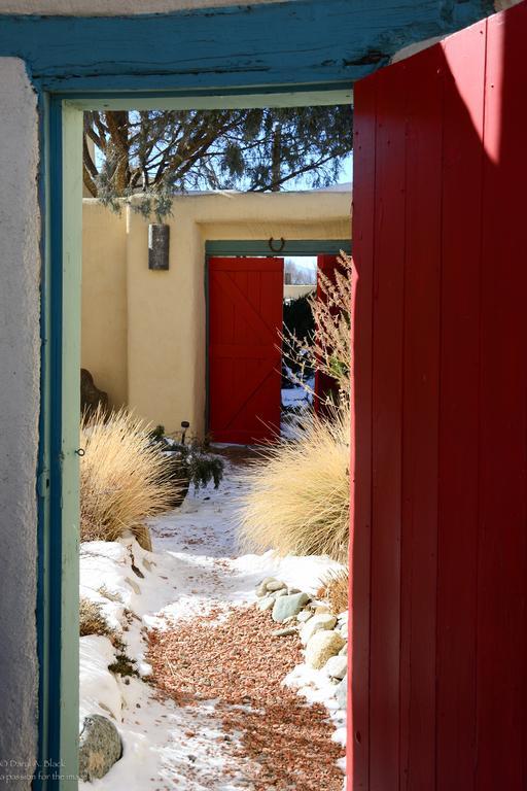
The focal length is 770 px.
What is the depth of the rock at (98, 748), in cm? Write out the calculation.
Opposite edges: (100, 714), (100, 779)
Physical span ~ 23.9 cm
Apparent span = 779 - 714 = 65 px
Distance from the camera = focal length * physical span / apparent span = 770 * 23.9 / 65 = 283.1 cm
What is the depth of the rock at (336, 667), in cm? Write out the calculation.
Opposite edges: (336, 655), (336, 680)
Physical span ~ 12.2 cm
Apparent span = 680 - 655 = 25 px
Distance from the camera = focal length * physical span / apparent span = 770 * 12.2 / 25 = 375.8 cm
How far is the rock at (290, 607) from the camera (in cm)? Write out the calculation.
Opposite edges: (271, 614), (309, 597)
Physical span ~ 25.1 cm
Apparent span = sqrt((309 - 271)**2 + (614 - 597)**2) = 42 px
Distance from the camera = focal length * physical span / apparent span = 770 * 25.1 / 42 = 460.2 cm
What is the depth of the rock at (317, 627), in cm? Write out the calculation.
Opposite edges: (300, 638), (336, 617)
Physical span ~ 23.0 cm
Apparent span = sqrt((336 - 300)**2 + (638 - 617)**2) = 42 px
Distance from the camera = focal length * physical span / apparent span = 770 * 23.0 / 42 = 421.7 cm
